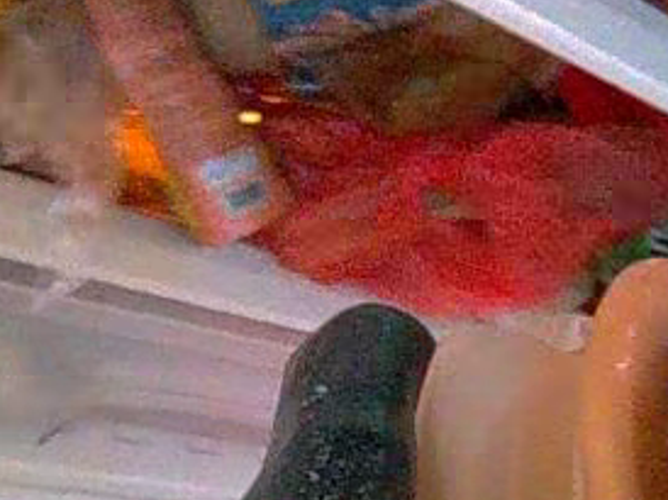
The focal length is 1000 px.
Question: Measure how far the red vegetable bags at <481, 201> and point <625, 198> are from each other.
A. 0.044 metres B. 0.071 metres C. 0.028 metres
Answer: B.

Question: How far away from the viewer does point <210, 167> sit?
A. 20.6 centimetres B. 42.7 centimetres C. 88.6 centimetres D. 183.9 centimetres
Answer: B.

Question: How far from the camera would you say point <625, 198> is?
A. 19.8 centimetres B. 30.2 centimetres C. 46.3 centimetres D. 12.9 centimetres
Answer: C.

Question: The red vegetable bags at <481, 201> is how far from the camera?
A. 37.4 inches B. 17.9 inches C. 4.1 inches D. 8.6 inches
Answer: B.

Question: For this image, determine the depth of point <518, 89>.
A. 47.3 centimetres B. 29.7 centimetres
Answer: A.

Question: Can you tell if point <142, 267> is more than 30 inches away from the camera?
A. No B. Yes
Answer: A.

